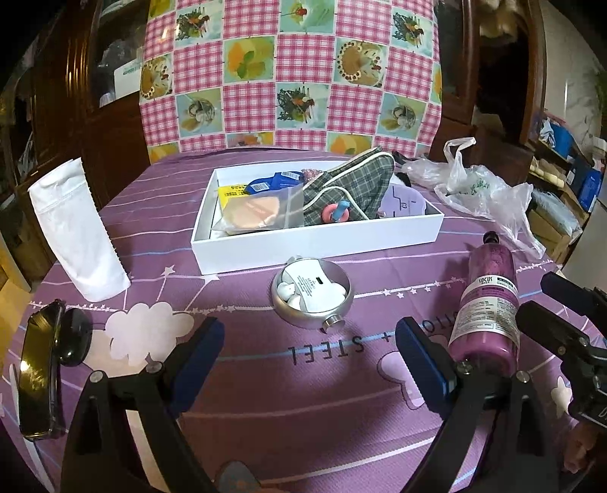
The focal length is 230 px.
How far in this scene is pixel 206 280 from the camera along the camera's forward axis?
0.657 feet

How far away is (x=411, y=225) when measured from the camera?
23.0 cm

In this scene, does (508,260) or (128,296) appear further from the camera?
(128,296)

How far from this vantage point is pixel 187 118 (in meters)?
0.44

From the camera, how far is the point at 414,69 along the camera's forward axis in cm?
37.9

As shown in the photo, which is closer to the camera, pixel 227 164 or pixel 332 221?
pixel 332 221

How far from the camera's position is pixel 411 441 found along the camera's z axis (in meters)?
0.10

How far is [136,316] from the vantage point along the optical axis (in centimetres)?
16.0

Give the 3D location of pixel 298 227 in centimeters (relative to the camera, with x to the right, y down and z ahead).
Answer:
(-0.9, -2.4, 20.5)

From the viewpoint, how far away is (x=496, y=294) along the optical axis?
12.4 centimetres

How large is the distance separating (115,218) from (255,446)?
397 millimetres

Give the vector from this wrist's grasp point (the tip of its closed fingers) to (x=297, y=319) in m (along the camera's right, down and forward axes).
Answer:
(-0.008, 0.012, 0.032)

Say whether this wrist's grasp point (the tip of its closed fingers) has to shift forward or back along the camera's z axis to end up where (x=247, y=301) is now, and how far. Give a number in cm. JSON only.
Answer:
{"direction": "forward", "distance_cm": 5.4}

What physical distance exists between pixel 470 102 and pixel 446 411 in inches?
29.55

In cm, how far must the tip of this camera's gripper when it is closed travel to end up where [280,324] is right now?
4.8

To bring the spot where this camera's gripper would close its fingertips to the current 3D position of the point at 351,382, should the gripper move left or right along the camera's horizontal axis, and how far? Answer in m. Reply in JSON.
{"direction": "right", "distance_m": 0.028}

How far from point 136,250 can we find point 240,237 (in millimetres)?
161

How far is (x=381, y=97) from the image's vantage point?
44.3 centimetres

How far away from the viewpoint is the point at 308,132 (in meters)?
0.51

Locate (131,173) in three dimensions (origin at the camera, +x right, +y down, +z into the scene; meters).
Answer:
(-0.536, -0.246, 0.519)

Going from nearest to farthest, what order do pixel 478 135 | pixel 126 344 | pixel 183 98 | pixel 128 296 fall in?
pixel 126 344, pixel 128 296, pixel 183 98, pixel 478 135

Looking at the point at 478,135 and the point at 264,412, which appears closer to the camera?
the point at 264,412

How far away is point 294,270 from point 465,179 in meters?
0.35

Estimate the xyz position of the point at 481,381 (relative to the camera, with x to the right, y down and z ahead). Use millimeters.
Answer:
(60, 45, 55)

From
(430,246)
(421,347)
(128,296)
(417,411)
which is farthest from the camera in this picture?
(430,246)

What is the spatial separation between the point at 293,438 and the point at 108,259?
0.710 feet

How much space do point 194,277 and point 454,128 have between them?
0.72 meters
